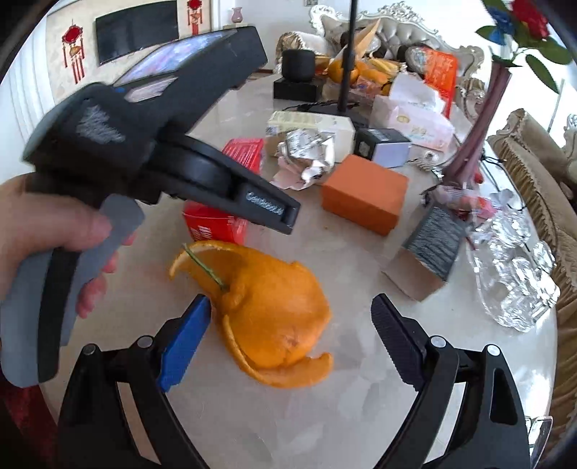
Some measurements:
Question: Range to the dark brown-sided box located at column 429, row 249?
[a] 7.2 cm [b] 12.7 cm
Answer: b

Question: what is distance of the orange peel located at column 267, row 314 to the camera
[a] 10.0 cm [b] 6.1 cm [c] 3.7 cm [d] 16.3 cm
Answer: a

Question: What's the camera depth reading for the spot at pixel column 311, row 402?
[a] 7.0 cm [b] 10.3 cm
Answer: b

Question: Between the spot at pixel column 127, row 375 and the spot at pixel column 398, row 355, how much farther out is the latter?
[a] 5.8 cm [b] 3.1 cm
Answer: b

Question: Checking: how far is the red box located at column 216, row 224 from my camera right now?
[a] 12.6 cm [b] 20.5 cm
Answer: a

Question: Estimate the distance from the camera to the spot at pixel column 234, row 113.
[a] 20.7 cm [b] 36.4 cm
Answer: b

Question: depth of the spot at pixel column 126, row 101
[a] 18.6 cm [b] 11.2 cm [c] 6.8 cm [d] 4.1 cm
Answer: d

Question: From where this photo was taken, how far away is the spot at pixel column 245, row 289?
[a] 10.2 cm [b] 16.3 cm
Answer: a

